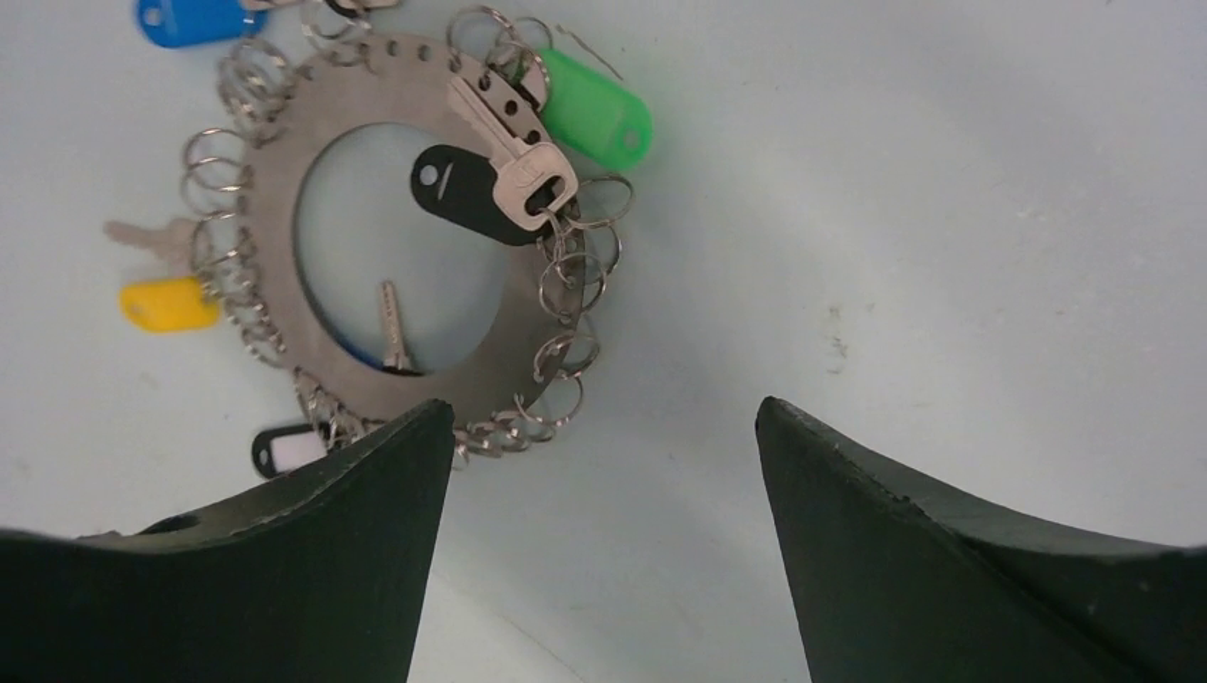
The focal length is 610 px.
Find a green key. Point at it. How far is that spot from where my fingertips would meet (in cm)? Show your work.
Where the fingertips would meet: at (606, 414), depth ≈ 14.9 cm
Green key: at (597, 117), depth ≈ 17.9 cm
Ahead = object depth - fingertip depth = 17.9 - 14.9 = 3.0 cm
Right of the fingertips ≈ -0.3 cm
Down from the fingertips ≈ -8.3 cm
Distance = √(ahead² + right² + down²) = √(3.0² + (-0.3)² + (-8.3)²) = 8.8 cm
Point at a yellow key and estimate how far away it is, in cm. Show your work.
Position in the image: (165, 305)
Opposite edges: (166, 279), (171, 330)
Size in the image = √((171 - 166)² + (330 - 279)²) = 51 px
Real size ≈ 2.1 cm
Distance from the camera = focal length · real size / size in the image = 610 · 2.1 / 51 = 25.1 cm
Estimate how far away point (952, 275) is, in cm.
17.2
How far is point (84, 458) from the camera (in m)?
0.300
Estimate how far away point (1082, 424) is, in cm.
17.4
